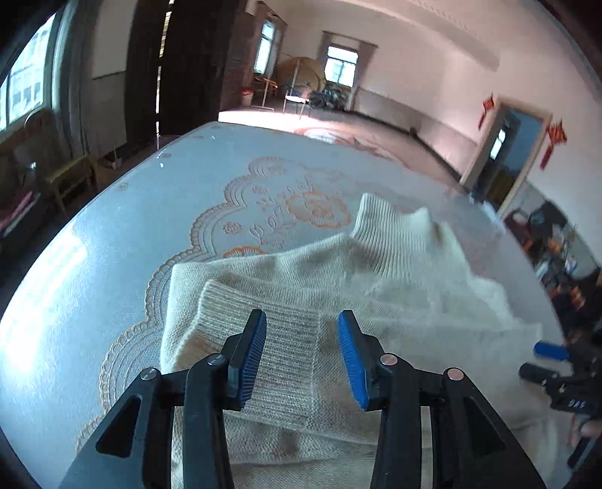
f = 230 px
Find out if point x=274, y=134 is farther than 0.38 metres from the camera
yes

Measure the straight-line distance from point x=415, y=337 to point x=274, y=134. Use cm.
approx. 54 centimetres

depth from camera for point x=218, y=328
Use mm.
approx. 150 millimetres

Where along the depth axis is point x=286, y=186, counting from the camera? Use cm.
approx. 35 centimetres

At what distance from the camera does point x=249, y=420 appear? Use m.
approx. 0.12 metres

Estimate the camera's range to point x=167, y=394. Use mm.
approx. 61 millimetres

